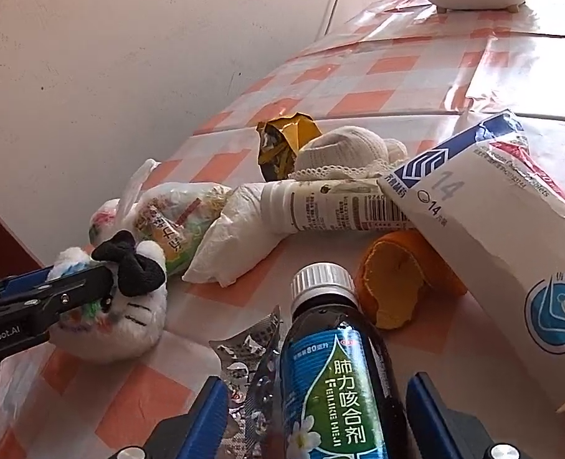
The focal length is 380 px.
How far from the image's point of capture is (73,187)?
1.826ft

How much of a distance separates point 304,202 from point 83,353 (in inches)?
6.54

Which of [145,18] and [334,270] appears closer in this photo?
[334,270]

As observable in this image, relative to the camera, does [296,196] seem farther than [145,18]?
No

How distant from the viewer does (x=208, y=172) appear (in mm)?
381

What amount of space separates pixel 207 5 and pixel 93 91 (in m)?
0.309

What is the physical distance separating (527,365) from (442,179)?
8.2 centimetres

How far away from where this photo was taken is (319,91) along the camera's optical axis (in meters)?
0.434

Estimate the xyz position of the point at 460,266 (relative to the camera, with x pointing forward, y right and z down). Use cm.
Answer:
(12.5, 6.3, 1.2)

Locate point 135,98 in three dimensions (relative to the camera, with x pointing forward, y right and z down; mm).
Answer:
(619, -261, -238)

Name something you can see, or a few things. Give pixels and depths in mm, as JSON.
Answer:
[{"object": "empty foil blister pack", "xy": [246, 421], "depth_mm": 151}, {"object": "brown syrup bottle", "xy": [342, 415], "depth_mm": 97}, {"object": "checked tablecloth", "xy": [355, 103], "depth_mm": 369}, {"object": "open medicine box", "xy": [542, 265], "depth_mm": 96}]

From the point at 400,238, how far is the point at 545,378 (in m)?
0.085

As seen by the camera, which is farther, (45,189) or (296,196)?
(45,189)

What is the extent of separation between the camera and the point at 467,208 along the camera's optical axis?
0.421 ft

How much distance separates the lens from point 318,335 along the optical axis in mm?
122

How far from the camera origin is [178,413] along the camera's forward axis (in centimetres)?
17.8

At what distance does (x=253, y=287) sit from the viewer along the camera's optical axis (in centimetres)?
22.6

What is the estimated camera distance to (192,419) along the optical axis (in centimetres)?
8.9
